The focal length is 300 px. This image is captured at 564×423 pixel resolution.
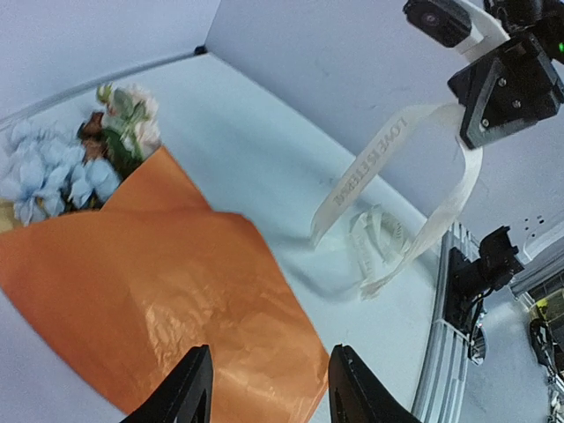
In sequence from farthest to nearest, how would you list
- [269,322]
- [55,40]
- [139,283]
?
[55,40]
[269,322]
[139,283]

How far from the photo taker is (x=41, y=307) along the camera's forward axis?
204 millimetres

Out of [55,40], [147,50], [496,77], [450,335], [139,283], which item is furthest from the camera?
[147,50]

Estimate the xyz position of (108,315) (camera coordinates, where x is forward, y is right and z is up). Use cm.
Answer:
(21.9, -14.2, -9.3)

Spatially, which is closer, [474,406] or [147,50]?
[474,406]

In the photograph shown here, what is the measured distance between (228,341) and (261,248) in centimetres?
12.1

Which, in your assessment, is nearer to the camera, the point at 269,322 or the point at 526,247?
the point at 269,322

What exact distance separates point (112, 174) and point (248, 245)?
0.171 meters

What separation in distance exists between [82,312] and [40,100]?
38.3cm

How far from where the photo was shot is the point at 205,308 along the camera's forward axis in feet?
0.867

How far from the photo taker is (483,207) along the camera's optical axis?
1.897 feet

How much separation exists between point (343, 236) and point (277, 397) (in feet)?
0.924

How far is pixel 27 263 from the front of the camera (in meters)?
0.210

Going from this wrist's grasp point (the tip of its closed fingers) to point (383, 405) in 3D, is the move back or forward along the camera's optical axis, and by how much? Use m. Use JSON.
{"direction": "back", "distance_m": 0.037}

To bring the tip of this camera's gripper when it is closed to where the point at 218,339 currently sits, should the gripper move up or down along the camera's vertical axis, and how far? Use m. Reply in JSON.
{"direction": "down", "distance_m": 0.070}

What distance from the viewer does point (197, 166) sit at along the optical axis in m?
0.427

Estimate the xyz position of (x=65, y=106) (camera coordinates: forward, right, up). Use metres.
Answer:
(0.384, -0.335, 0.160)

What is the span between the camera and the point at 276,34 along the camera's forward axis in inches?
23.62

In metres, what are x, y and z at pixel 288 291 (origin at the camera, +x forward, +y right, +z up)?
(0.325, 0.016, -0.095)

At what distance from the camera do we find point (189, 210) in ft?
1.078

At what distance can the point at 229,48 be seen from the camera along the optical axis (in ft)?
2.195

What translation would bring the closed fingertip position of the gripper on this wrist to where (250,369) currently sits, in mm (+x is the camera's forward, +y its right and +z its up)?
(155, -22, -99)

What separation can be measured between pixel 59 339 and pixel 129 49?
52.2 cm

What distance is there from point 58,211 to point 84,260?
0.064 metres

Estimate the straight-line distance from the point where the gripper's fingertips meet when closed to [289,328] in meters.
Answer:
0.211

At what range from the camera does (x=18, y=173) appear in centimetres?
21.0

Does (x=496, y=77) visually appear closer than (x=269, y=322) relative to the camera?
Yes
